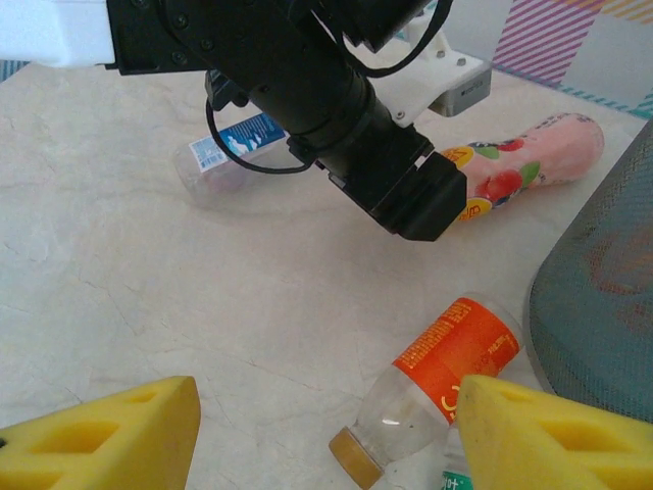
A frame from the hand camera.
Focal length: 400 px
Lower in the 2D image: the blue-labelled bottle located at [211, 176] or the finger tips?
In the 2D image, the finger tips appear lower than the blue-labelled bottle located at [211, 176].
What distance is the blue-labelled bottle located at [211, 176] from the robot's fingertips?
Estimated at 33.3 cm.
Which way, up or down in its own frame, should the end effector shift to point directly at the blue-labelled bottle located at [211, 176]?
Go down.
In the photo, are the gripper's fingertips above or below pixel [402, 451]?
In the photo, the gripper's fingertips are above pixel [402, 451].
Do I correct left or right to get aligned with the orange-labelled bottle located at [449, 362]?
I'd say right.
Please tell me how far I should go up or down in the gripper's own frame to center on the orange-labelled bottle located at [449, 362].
You'd move 12.1 cm down.
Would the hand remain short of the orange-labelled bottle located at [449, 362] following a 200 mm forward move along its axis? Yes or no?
no
